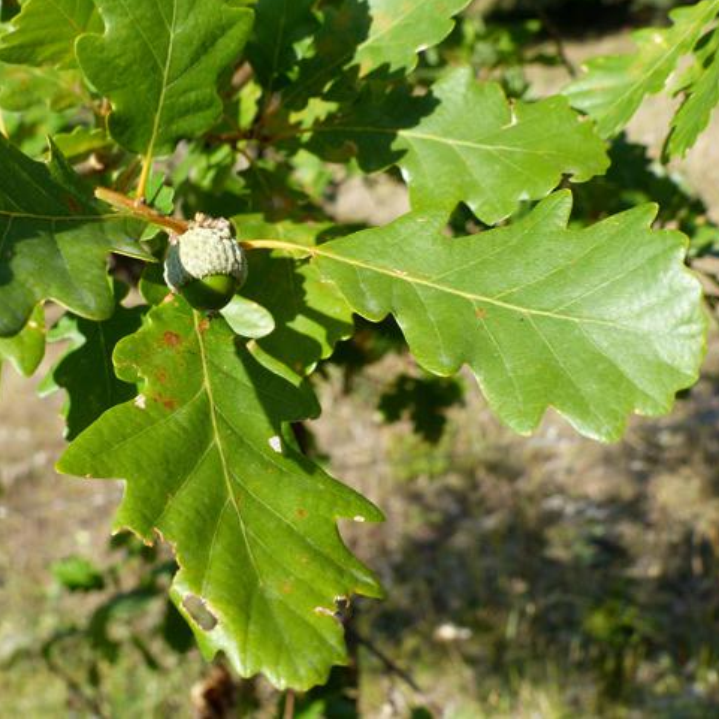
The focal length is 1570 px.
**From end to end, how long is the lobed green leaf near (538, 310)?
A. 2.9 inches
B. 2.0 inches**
A

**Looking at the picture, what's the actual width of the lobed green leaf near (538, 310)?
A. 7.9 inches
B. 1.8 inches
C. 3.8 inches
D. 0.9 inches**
B

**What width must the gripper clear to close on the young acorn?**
0.6 inches

